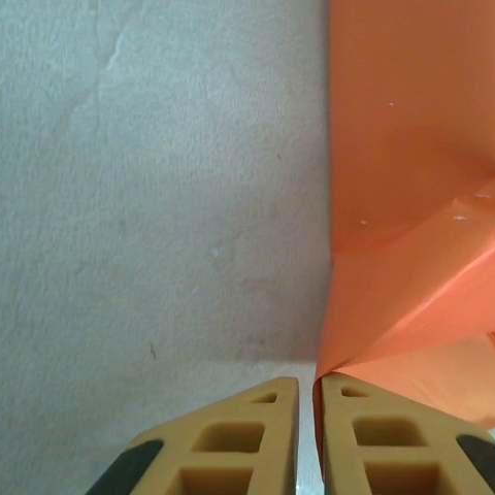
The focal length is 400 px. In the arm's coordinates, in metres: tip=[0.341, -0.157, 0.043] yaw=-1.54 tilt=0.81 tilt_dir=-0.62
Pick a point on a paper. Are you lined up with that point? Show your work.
Paper: at (441, 155)
Spot straight below the gripper: (253, 374)
Gap right in the image ≈ 0.021 m
Gap up in the image ≈ 0.053 m
Image right, in the arm's axes = (cos(yaw), sin(yaw)) = (cos(-1.54), sin(-1.54)) = (0.031, -1.000)
Image up, in the arm's axes = (-sin(yaw), cos(yaw)) = (1.000, 0.031)
Move = gap right · image right + gap up · image up = 0.021 · (0.031, -1.000) + 0.053 · (1.000, 0.031) = (0.054, -0.019) m
New position = tip + move = (0.341, -0.157) + (0.054, -0.019) = (0.395, -0.176) m
Length of the move = √(0.054² + (-0.019)²) = 0.057 m
Lined up (within 0.02 m)? 0.057 ≥ 0.02, so no
